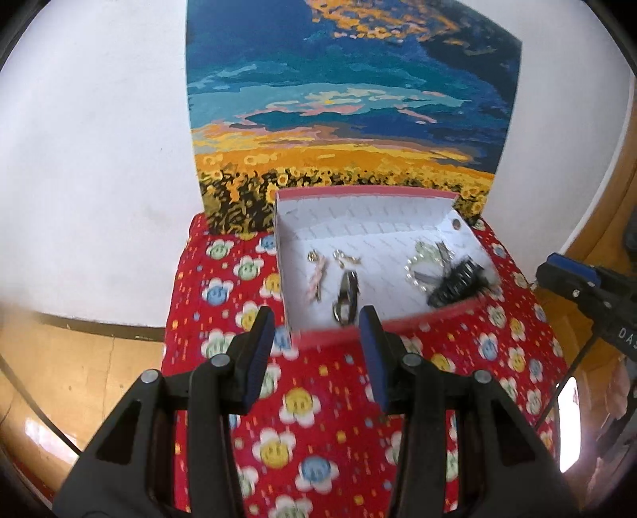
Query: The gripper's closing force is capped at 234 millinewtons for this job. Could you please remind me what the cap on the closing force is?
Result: 234 millinewtons
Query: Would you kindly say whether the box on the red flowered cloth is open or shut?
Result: The box is open, with the small items inside in view.
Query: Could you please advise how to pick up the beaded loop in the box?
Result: Gently, with a light grip.
Query: Relative to the camera, is pixel x=264, y=240 farther off than pixel x=302, y=327? Answer yes or no.
Result: yes
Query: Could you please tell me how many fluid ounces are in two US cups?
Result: 16 US fluid ounces
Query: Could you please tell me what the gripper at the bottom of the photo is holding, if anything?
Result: The gripper isn't holding anything; its jaws are apart and empty.
Query: Give the depth of the box @ x=318, y=339 relative to the camera. Report lengths in cm. Reply in plain English.
Result: I'd say 22.6 centimeters.
